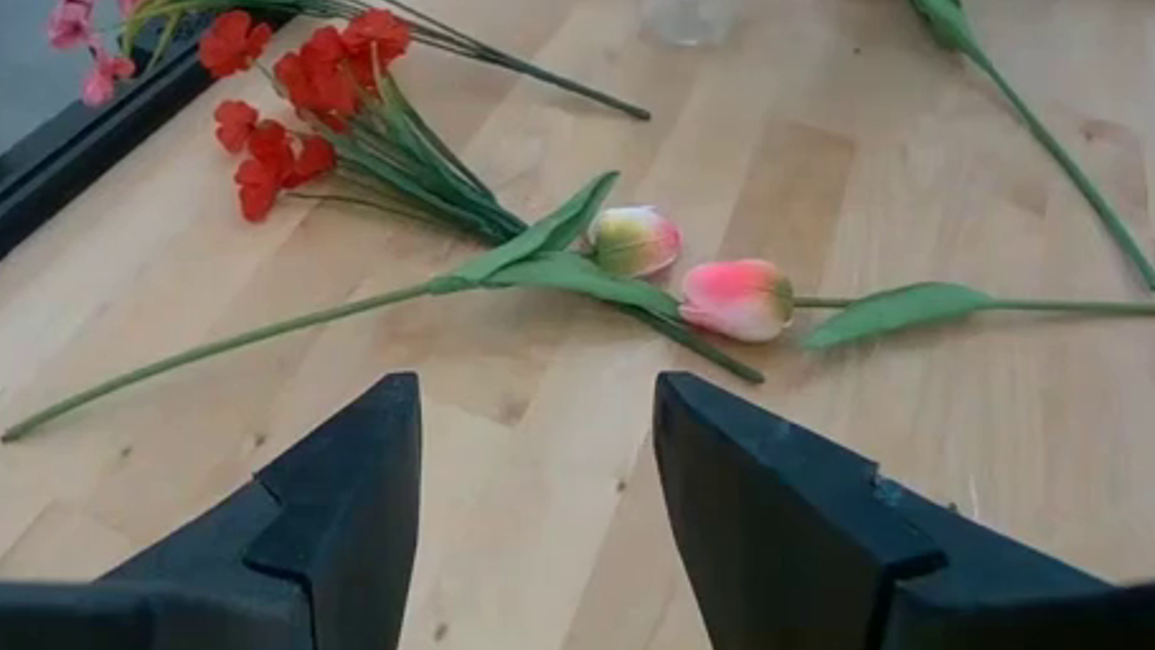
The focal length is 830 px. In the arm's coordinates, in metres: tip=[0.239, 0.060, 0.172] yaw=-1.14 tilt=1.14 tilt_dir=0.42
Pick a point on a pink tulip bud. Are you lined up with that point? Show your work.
Pink tulip bud: pixel (739, 293)
Going straight down, the gripper lands: below the picture
Error right in the picture: about 0.104 m
Error up in the picture: about 0.169 m
Picture right, in the arm's axes = (cos(yaw), sin(yaw)) = (cos(-1.14), sin(-1.14)) = (0.418, -0.909)
Picture up, in the arm's axes = (-sin(yaw), cos(yaw)) = (0.909, 0.418)
Move = error right * picture right + error up * picture up = 0.104 * (0.418, -0.909) + 0.169 * (0.909, 0.418) = (0.197, -0.024) m
New position = tip + move = (0.239, 0.060) + (0.197, -0.024) = (0.436, 0.036) m
Length of the move = sqrt(0.197^2 + (-0.024)^2) = 0.198 m
Lined up (within 0.02 m)? 0.198 >= 0.02, so no
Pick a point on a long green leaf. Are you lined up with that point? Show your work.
Long green leaf: pixel (930, 300)
Going straight down, the gripper lands: below the picture
Error right in the picture: about 0.195 m
Error up in the picture: about 0.181 m
Picture right, in the arm's axes = (cos(yaw), sin(yaw)) = (cos(-1.14), sin(-1.14)) = (0.418, -0.909)
Picture up, in the arm's axes = (-sin(yaw), cos(yaw)) = (0.909, 0.418)
Move = error right * picture right + error up * picture up = 0.195 * (0.418, -0.909) + 0.181 * (0.909, 0.418) = (0.246, -0.102) m
New position = tip + move = (0.239, 0.060) + (0.246, -0.102) = (0.485, -0.042) m
Length of the move = sqrt(0.246^2 + (-0.102)^2) = 0.266 m
Lined up (within 0.02 m)? 0.266 >= 0.02, so no
